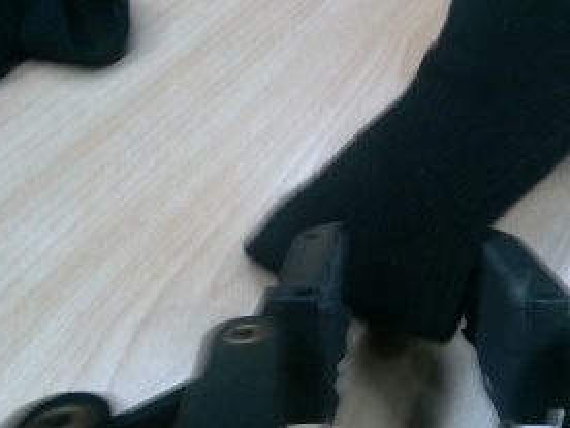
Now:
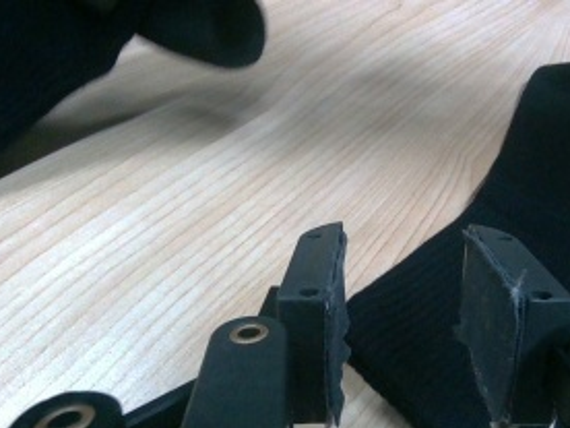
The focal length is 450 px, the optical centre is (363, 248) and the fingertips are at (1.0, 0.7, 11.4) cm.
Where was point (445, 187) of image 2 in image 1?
[370, 71]
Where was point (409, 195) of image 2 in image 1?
[325, 86]
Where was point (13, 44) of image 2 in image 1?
out of view
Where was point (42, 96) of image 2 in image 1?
out of view
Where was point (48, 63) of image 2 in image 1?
out of view
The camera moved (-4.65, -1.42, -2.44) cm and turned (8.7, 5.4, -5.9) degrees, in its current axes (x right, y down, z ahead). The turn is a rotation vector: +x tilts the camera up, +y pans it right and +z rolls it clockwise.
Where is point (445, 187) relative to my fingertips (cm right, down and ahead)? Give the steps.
In image 1: (370, 71)
Lens distortion: small
Without the rotation = (370, 71) rotated by (-8.7, -5.4, 5.9) degrees = (342, 145)
Parallax in x = 342 - 445 = -103 px
Pixels from centre = 342 - 363 = -21 px
Depth = (focal length * move right - pixels from centre * move ahead) / parallax = (450 * (-4.65) - (-21) * (-2.44)) / (-103) = (-2092.5 - 51.24) / (-103) = -2143.74 / (-103) = 20.8 cm
Right of the camera = (x - centre x) * depth / focal length = (445 - 363) * 20.8 / 450 = 3.8 cm
Down from the camera = (y - centre y) * depth / focal length = (187 - 248) * 20.8 / 450 = -2.8 cm
Offset = (right, down, depth) - fingertips = (3.8, -2.8, 20.8) - (1.0, 0.7, 11.4) = (2.8, -3.5, 9.4) cm
If I closed now, would that point be between the fingertips? no
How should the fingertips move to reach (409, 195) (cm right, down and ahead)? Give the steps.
In image 1: (325, 86)
Lens distortion: small
Without the rotation = (325, 86) rotated by (-8.7, -5.4, 5.9) degrees = (297, 153)
Parallax in x = 297 - 409 = -112 px
Pixels from centre = 297 - 363 = -66 px
Depth = (focal length * move right - pixels from centre * move ahead) / parallax = (450 * (-4.65) - (-66) * (-2.44)) / (-112) = (-2092.5 - 161.04) / (-112) = -2253.54 / (-112) = 20.1 cm
Right of the camera = (x - centre x) * depth / focal length = (409 - 363) * 20.1 / 450 = 2.1 cm
Down from the camera = (y - centre y) * depth / focal length = (195 - 248) * 20.1 / 450 = -2.4 cm
Offset = (right, down, depth) - fingertips = (2.1, -2.4, 20.1) - (1.0, 0.7, 11.4) = (1.1, -3.1, 8.7) cm
If I closed now, would that point be between the fingertips? no
